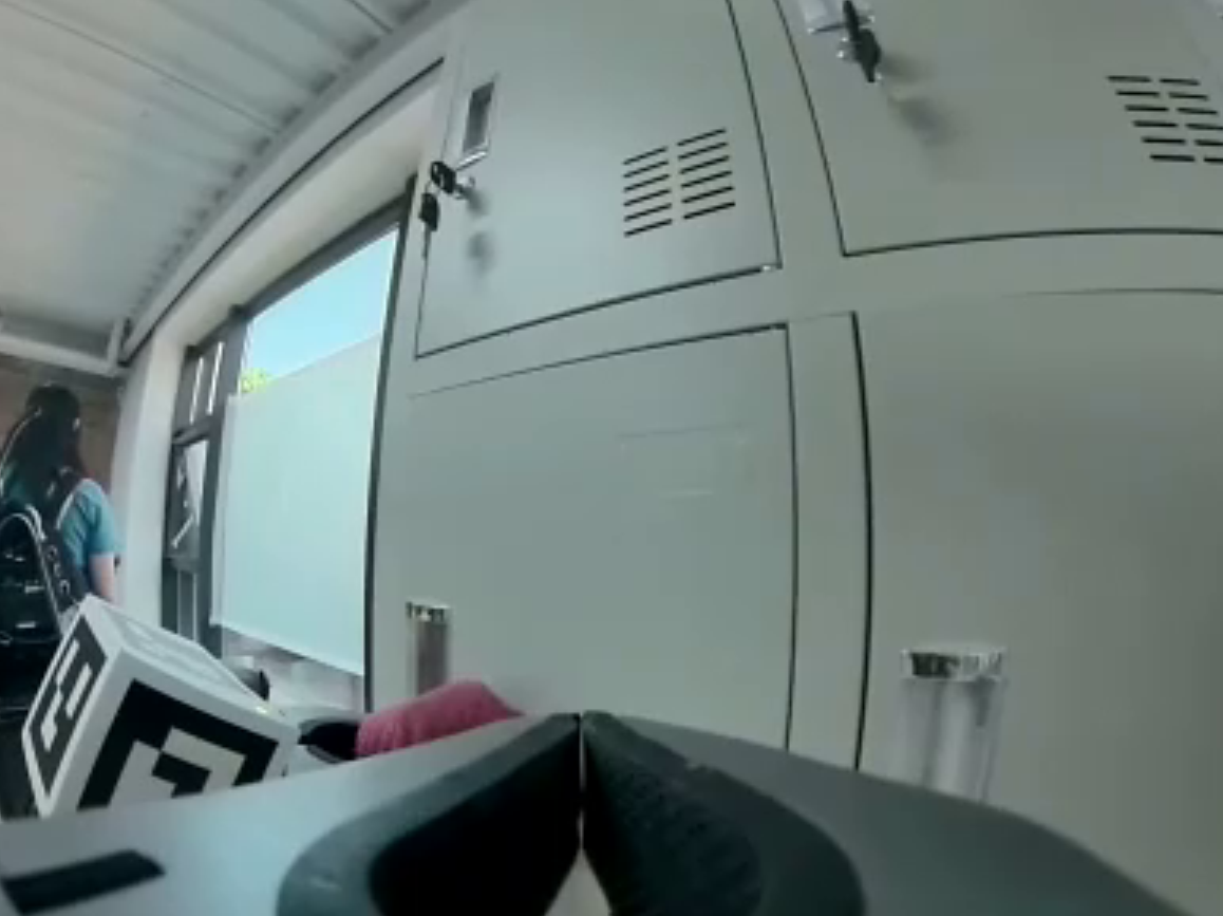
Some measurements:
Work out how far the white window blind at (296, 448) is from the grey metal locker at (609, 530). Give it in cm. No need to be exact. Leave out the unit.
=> 206
